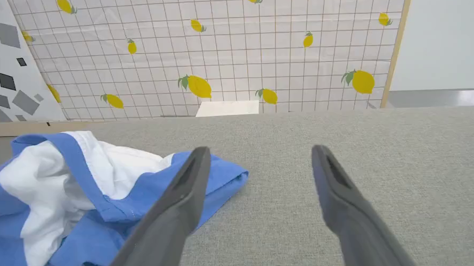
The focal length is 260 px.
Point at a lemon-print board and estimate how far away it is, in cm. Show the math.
Position in the image: (165, 31)
Edges: (23, 36), (397, 36)
Apparent size = 397 − 23 = 374 px
True size ≈ 125.8 cm
Depth = focal length × true size / apparent size = 260 × 125.8 / 374 = 87.5 cm
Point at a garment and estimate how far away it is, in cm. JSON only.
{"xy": [47, 213], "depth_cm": 20.2}
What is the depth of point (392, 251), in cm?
7.6
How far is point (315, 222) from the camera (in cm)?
26.2
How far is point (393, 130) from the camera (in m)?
0.392
